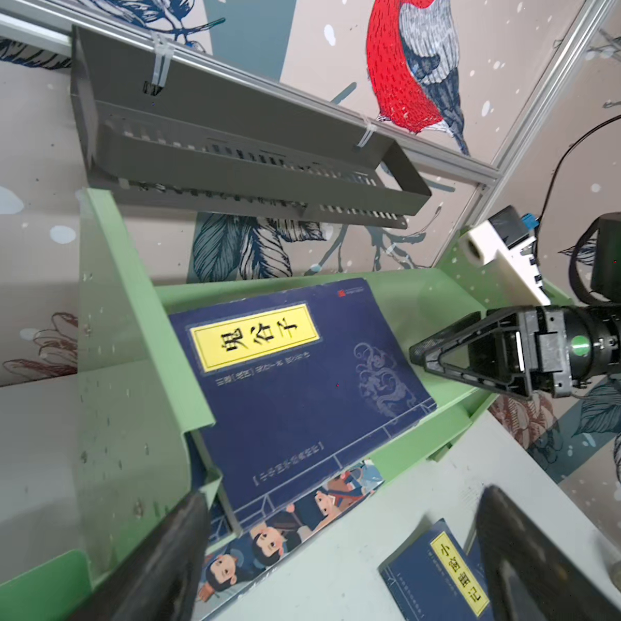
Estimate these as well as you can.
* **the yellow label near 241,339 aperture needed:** 3 centimetres
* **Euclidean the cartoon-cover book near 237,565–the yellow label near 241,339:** 18 centimetres
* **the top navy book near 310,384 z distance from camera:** 25 centimetres
